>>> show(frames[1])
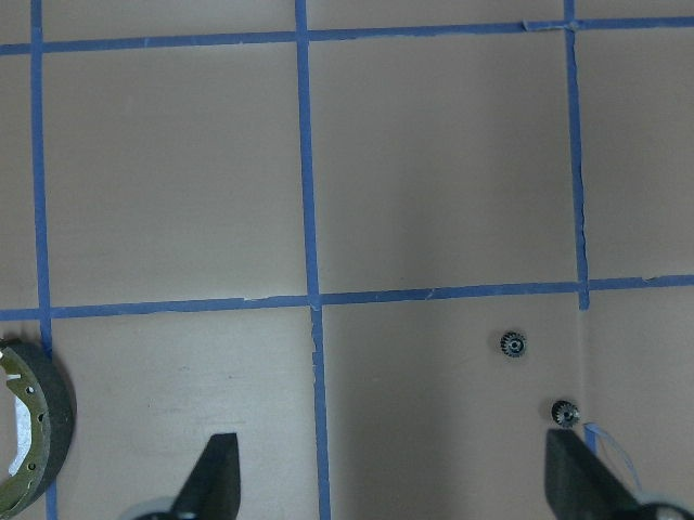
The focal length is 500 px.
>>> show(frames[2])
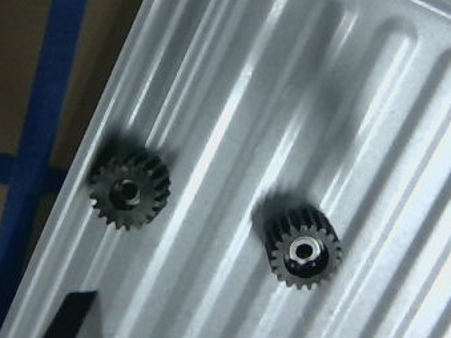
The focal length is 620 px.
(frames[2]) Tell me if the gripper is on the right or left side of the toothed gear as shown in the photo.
Right
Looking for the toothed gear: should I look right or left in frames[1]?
Right
